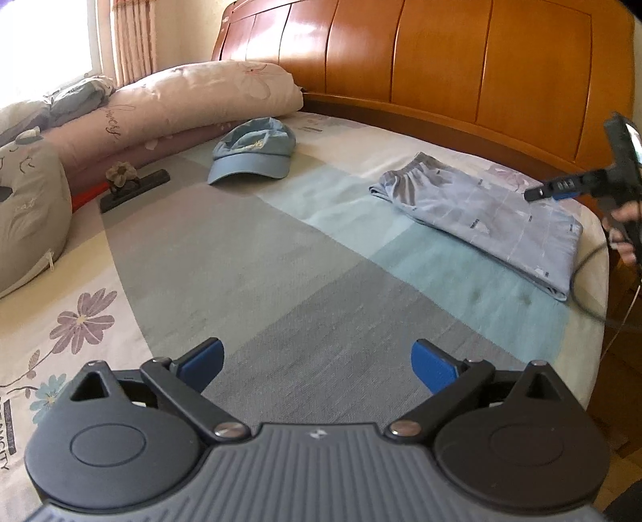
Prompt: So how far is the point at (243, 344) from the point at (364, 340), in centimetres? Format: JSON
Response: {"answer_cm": 10.6}

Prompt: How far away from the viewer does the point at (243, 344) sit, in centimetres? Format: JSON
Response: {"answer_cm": 25.5}

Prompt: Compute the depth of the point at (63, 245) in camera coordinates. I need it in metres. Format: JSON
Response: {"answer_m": 0.378}

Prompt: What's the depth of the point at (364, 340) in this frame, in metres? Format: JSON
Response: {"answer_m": 0.252}

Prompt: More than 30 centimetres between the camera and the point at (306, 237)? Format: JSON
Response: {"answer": true}

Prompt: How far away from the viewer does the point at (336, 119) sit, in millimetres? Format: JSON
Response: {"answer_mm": 827}

